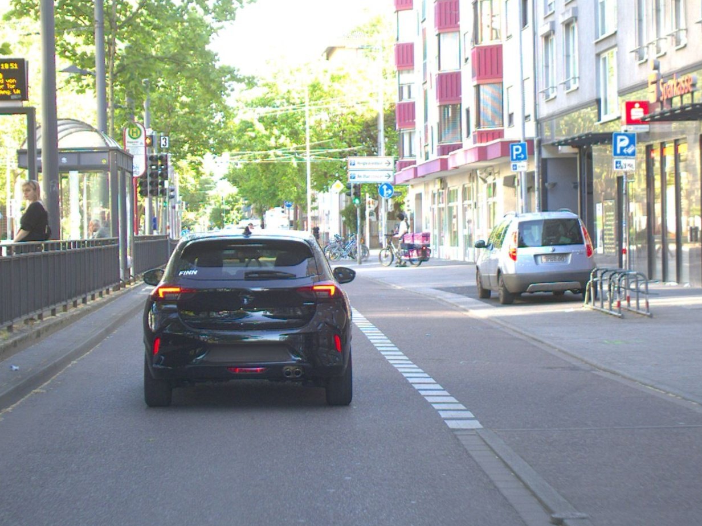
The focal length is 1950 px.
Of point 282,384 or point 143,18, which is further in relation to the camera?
point 143,18

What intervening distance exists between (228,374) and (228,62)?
2885cm

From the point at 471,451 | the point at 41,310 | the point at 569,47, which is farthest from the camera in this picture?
the point at 569,47

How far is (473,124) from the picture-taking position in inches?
3011

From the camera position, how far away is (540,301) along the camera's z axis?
34903mm

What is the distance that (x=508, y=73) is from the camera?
6354 cm

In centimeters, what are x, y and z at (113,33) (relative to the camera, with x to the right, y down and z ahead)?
(-525, -503, 4295)

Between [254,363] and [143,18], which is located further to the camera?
[143,18]

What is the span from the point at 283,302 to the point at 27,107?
13087mm

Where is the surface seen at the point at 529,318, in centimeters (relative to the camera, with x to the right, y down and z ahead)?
(291, 90, 3190)

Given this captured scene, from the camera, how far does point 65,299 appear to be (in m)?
24.4

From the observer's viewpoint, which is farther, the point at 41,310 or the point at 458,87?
the point at 458,87

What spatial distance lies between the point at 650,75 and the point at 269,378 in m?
30.3

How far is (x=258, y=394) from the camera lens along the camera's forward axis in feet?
49.3

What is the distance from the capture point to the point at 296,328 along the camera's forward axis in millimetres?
14995

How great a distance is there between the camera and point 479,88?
73759mm

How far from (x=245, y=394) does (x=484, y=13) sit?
58479 millimetres

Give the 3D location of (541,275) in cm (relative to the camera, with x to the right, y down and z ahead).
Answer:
(330, 21, 3403)

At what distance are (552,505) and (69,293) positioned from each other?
48.4 feet

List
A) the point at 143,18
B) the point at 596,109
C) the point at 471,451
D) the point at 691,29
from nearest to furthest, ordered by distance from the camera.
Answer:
the point at 471,451 < the point at 691,29 < the point at 143,18 < the point at 596,109

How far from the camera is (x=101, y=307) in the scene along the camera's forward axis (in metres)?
29.3

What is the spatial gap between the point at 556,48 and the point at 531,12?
4913 mm

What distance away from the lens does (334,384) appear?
14.9m
